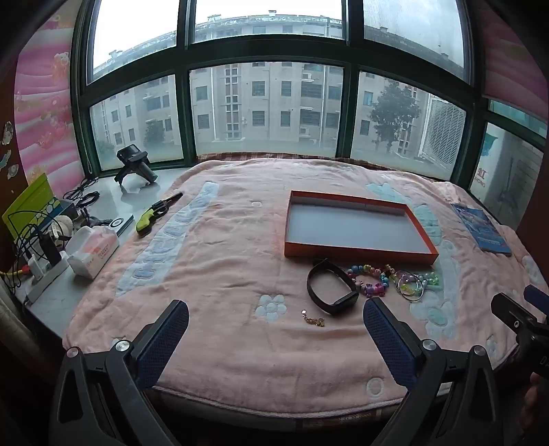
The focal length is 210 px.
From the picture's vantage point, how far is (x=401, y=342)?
2.58 inches

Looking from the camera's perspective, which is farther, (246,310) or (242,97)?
(242,97)

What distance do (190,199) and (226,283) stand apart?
302mm

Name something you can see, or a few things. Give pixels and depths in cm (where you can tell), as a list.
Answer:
- toy pistol [156,212]: 45.9 cm
- blue book [482,228]
- empty orange tray [360,253]: 32.9 cm
- white tissue box [92,250]
- colourful bead bracelet [369,276]
- power strip [48,273]

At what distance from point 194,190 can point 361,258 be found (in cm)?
45.8

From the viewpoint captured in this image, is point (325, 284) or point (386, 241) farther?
point (386, 241)

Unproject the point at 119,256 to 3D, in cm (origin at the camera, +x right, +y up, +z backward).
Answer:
(-32.9, -3.8, -35.7)

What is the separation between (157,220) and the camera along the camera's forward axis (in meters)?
0.45

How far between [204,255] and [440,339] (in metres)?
0.41

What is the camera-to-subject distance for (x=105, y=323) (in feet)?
0.75

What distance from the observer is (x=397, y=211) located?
464 millimetres

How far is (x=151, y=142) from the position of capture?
73.4cm

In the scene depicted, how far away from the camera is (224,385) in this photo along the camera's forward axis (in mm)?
184

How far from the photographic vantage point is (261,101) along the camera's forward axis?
25.28 inches

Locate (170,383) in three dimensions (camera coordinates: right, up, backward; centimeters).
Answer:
(-11.9, -16.6, -17.7)

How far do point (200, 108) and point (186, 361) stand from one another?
0.80 meters

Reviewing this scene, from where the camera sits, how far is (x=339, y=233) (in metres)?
0.40

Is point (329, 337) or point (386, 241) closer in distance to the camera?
point (329, 337)
